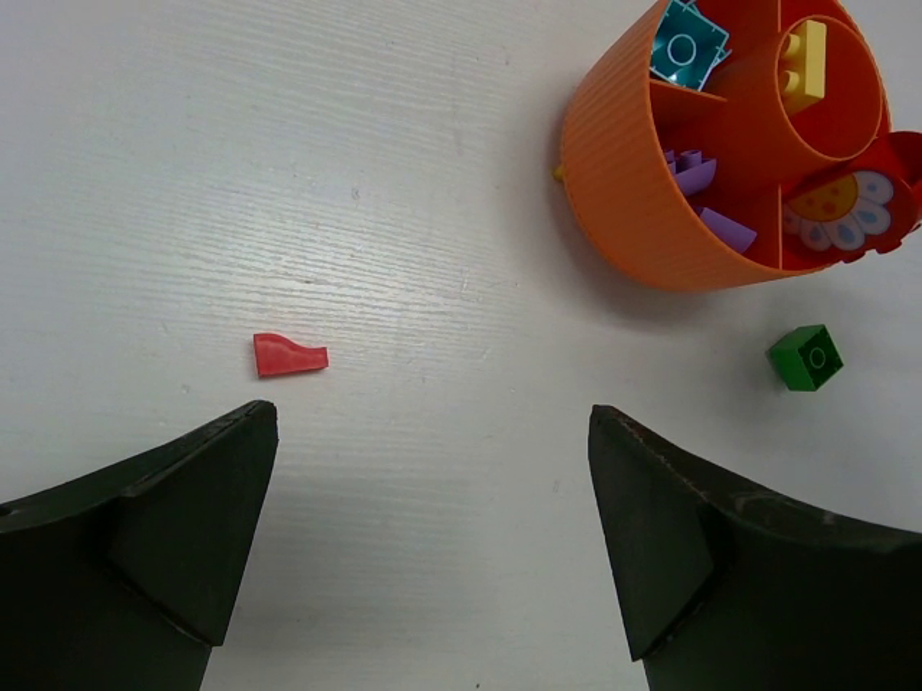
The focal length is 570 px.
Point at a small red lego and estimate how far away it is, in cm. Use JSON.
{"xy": [288, 354], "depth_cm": 26.2}
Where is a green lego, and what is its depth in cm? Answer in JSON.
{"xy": [806, 356], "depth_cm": 35.9}
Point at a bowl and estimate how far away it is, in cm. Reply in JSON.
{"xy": [634, 187], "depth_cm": 25.0}
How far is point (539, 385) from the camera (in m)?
0.315
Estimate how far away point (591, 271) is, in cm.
32.9
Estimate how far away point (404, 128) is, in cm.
29.6
